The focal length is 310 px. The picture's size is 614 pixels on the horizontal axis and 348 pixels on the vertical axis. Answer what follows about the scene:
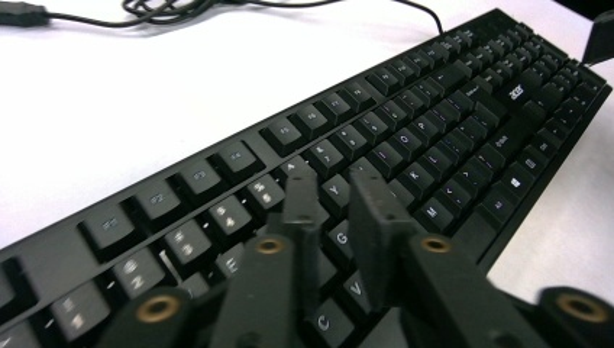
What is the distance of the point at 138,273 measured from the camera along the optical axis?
10.7cm

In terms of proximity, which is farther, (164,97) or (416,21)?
(416,21)

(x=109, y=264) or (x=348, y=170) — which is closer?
(x=109, y=264)

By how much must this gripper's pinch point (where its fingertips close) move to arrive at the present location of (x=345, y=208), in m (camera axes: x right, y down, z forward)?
(0.007, 0.009, 0.028)

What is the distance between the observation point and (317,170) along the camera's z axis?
151mm

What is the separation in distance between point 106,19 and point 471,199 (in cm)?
24.9

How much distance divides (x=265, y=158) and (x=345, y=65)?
12.1 cm

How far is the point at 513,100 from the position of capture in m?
0.23

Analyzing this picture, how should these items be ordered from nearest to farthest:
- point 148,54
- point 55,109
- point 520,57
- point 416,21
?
point 55,109 < point 148,54 < point 520,57 < point 416,21

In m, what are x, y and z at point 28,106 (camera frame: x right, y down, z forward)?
(-0.140, -0.034, 0.156)

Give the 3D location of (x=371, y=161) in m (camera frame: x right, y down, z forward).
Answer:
(0.034, -0.006, 0.160)

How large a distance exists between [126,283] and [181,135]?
0.278ft

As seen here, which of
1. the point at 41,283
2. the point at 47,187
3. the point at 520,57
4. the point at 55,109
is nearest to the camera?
the point at 41,283

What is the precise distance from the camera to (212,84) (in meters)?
0.19

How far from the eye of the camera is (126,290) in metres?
0.10

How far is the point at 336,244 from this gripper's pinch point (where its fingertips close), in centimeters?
2.8

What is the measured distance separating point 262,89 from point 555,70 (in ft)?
0.81

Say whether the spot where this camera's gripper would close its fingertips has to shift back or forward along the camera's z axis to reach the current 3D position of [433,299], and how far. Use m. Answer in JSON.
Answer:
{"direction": "back", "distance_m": 0.055}

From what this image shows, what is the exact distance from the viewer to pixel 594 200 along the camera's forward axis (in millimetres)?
213

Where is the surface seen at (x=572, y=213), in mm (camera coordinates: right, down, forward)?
(173, 26, 201)

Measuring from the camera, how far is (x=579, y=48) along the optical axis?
0.34 m

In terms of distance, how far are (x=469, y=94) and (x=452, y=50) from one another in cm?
4.9

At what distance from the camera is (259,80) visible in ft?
0.67

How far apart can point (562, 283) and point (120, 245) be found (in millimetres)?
217

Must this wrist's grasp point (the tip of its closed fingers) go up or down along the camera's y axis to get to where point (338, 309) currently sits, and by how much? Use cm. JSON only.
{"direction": "down", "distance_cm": 4.4}

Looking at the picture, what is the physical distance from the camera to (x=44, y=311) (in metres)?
0.10

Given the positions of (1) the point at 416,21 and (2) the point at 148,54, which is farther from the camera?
(1) the point at 416,21
